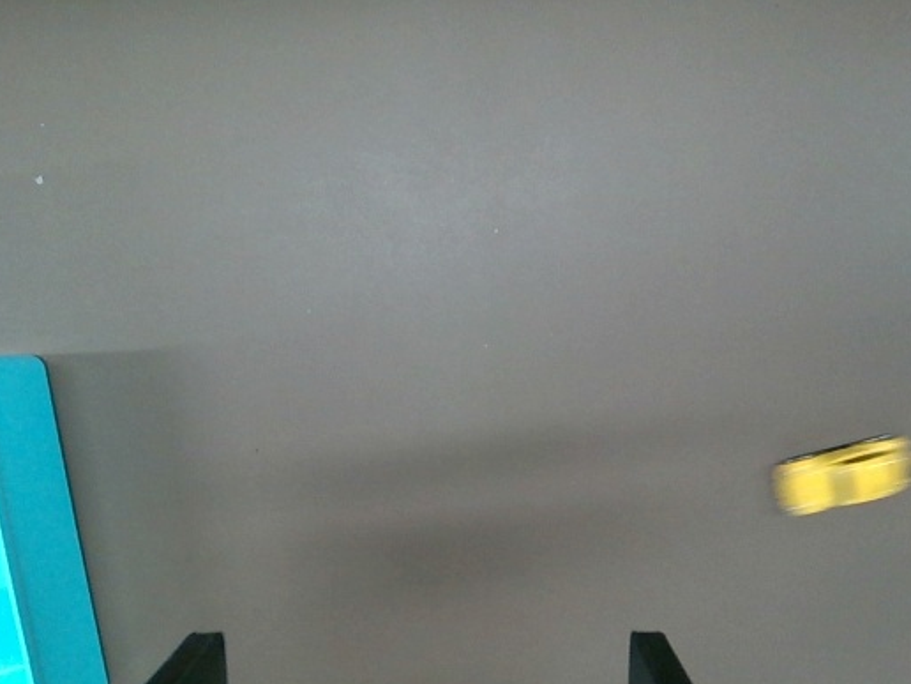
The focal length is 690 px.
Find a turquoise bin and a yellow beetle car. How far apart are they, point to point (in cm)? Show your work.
Turquoise bin: pixel (2, 653), depth ≈ 59.4 cm
Yellow beetle car: pixel (874, 467), depth ≈ 58.0 cm
Difference across the image ≈ 77.3 cm
Depth difference = 59.4 − 58.0 = 1.4 cm
Total distance = √(difference across the image² + depth difference²) = √(77.3² + 1.4²) = 77.3 cm
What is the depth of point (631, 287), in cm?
56.3
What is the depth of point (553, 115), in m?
0.545
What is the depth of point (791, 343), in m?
0.572
